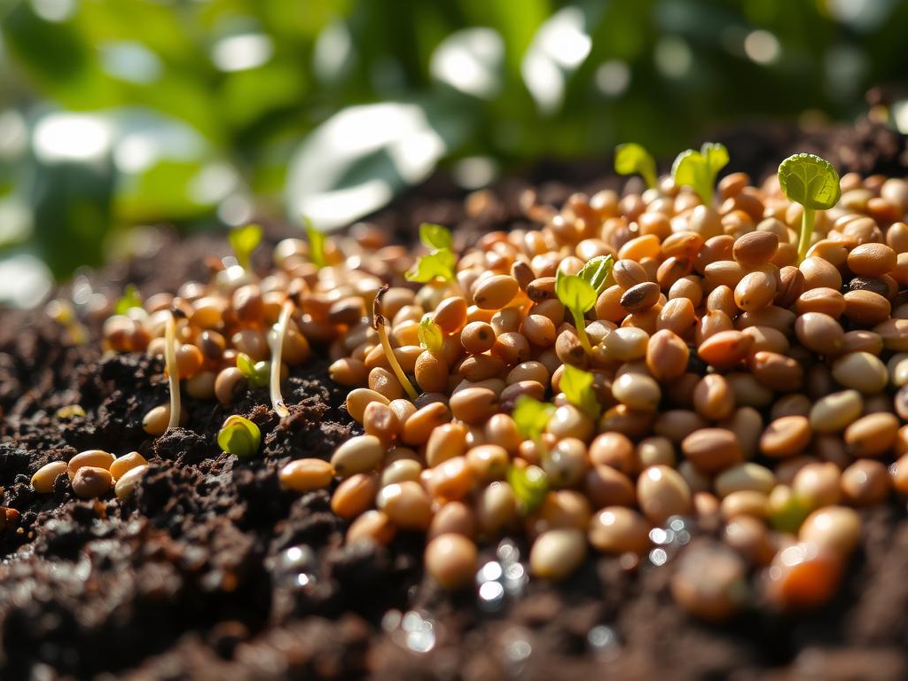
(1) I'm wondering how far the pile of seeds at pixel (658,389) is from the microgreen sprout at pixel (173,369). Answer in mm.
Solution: approx 64 mm
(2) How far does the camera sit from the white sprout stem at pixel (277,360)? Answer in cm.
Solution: I'd say 15.1 cm.
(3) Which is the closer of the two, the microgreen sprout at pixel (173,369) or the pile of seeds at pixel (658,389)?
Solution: The pile of seeds is nearer the lens.
